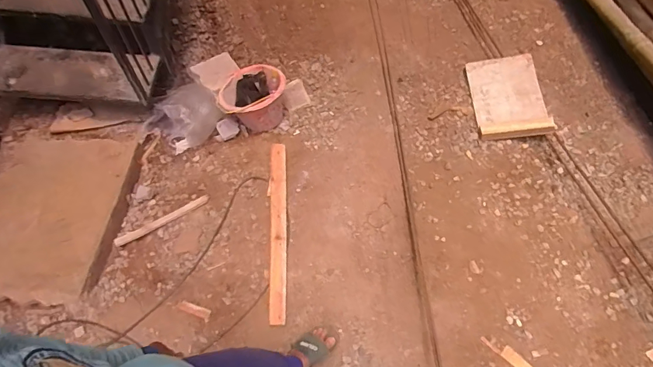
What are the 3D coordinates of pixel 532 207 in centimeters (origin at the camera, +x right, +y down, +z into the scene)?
(87.3, 10.0, 168.6)

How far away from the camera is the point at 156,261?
59.38 inches

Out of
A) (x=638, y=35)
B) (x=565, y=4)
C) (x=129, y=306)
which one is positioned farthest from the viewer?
(x=565, y=4)

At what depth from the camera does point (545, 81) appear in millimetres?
2051

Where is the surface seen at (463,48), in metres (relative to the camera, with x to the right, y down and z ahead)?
(0.746, -0.734, 2.166)

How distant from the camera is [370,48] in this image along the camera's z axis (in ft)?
7.23

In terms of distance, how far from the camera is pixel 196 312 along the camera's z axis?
1.43 m

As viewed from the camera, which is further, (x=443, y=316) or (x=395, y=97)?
(x=395, y=97)

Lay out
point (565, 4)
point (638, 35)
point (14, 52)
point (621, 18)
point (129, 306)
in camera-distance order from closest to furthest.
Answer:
point (129, 306) → point (14, 52) → point (638, 35) → point (621, 18) → point (565, 4)

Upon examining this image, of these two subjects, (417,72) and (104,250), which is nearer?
(104,250)

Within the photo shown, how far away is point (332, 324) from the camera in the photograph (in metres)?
1.42

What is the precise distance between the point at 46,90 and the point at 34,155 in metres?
0.26

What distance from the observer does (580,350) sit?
1.39 metres

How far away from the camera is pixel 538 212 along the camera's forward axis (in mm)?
1669

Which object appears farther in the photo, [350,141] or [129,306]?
[350,141]

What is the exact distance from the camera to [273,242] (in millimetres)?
1573

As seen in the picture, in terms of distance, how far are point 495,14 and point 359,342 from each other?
78.40 inches

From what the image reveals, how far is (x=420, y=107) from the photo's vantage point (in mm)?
1961

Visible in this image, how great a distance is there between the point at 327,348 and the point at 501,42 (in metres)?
1.88

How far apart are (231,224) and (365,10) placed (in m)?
1.53

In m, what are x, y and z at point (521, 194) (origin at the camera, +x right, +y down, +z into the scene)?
(0.843, 0.047, 1.721)

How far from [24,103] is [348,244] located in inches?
58.29

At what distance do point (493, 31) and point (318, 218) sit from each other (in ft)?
5.04
